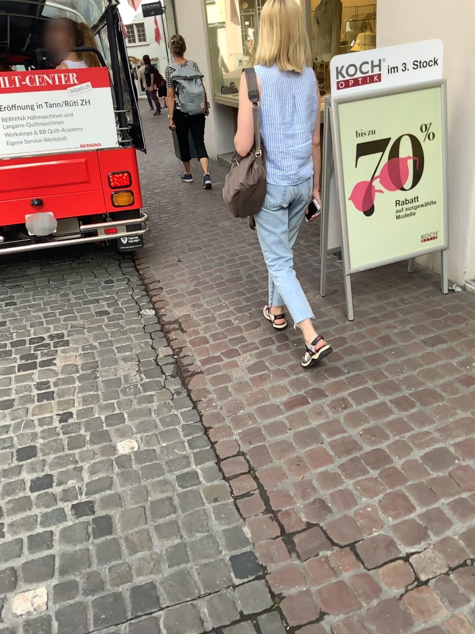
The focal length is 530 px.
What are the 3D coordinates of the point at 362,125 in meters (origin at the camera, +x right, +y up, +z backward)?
(0.64, 0.98, -2.70)

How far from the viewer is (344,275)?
9.45ft

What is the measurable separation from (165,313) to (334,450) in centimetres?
157

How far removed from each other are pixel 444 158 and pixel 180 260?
1.97m

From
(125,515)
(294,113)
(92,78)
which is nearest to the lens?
(125,515)

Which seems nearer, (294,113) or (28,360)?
(294,113)

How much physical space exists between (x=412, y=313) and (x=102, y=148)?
230 centimetres

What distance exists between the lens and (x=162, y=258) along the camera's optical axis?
161 inches

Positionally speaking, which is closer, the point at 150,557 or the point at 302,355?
the point at 150,557

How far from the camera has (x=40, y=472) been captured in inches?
82.0

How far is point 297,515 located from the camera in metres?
1.83

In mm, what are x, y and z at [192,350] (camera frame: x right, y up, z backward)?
(-243, -181, -2871)

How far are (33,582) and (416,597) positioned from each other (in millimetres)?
1163

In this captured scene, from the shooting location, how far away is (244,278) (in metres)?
3.61

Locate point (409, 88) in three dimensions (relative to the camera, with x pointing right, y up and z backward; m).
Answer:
(0.88, 1.17, -2.70)

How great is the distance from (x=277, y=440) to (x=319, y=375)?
46 centimetres

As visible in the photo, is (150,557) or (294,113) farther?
(294,113)

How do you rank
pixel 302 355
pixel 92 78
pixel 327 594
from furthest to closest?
pixel 92 78 > pixel 302 355 > pixel 327 594

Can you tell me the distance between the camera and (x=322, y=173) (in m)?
2.87

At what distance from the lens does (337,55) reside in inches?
103

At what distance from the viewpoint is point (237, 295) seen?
3394 mm

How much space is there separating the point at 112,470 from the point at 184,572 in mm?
567

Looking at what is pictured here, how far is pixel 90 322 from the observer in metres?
3.23
